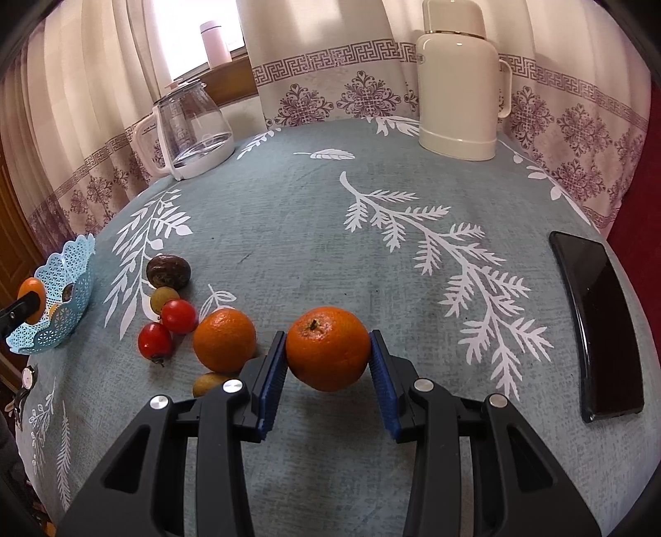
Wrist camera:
Which one is more in the foreground, the tangerine at (329, 349) or the dark brown fruit at (167, 271)?
[A] the tangerine
[B] the dark brown fruit
=> [A]
I'd like the distance from the camera to the cream thermos at (459, 83).
[A] 33cm
[B] 15cm
[C] 22cm
[D] 49cm
=> [C]
For my lab report, what is the width of the tangerine at (329, 349)?
[A] 2cm
[B] 1cm
[C] 4cm
=> [C]
